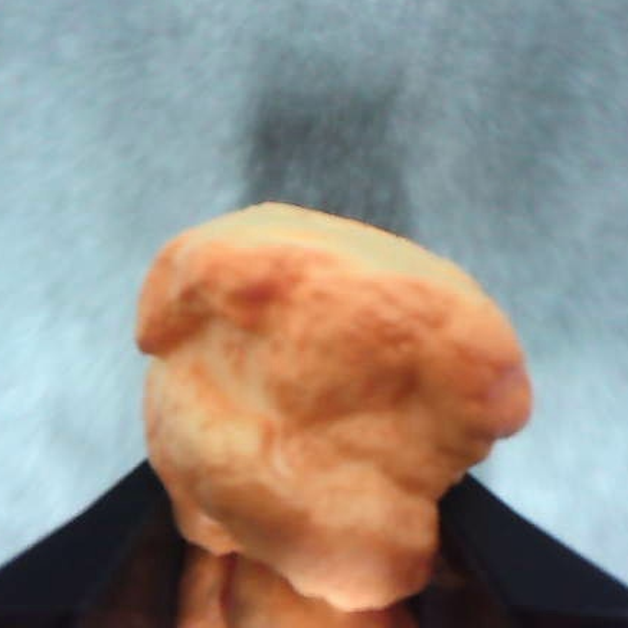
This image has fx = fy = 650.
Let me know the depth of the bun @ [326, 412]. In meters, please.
0.08
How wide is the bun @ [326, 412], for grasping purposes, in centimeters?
5
